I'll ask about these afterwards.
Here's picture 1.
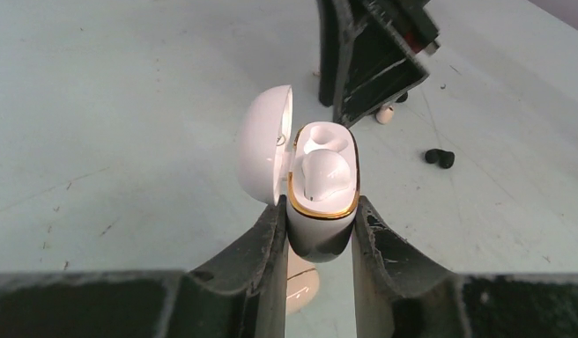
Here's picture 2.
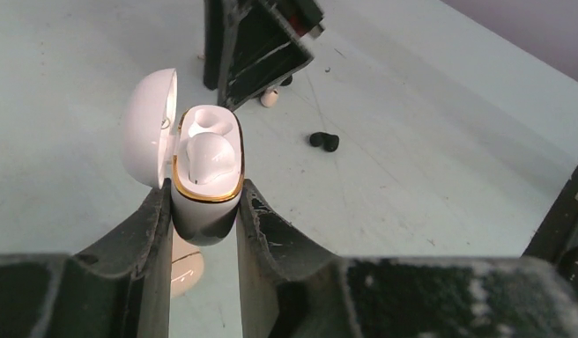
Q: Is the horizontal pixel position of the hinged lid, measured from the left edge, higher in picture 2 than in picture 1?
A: No
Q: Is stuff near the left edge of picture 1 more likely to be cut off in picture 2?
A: Yes
